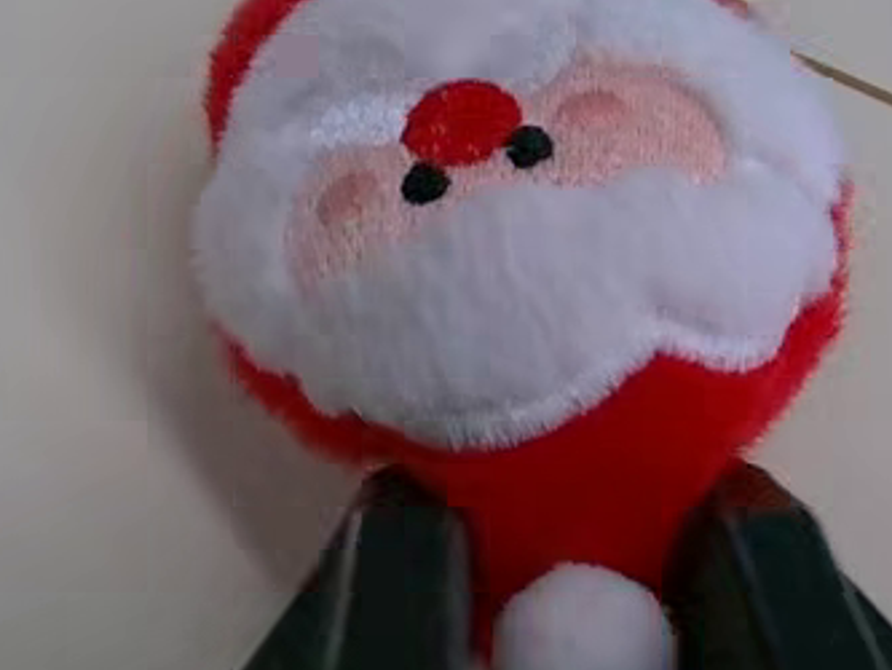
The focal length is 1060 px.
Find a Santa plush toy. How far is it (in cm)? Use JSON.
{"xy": [523, 223], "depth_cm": 8.0}
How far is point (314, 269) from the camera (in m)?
0.087
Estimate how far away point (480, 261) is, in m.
0.079
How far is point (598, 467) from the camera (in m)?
0.080
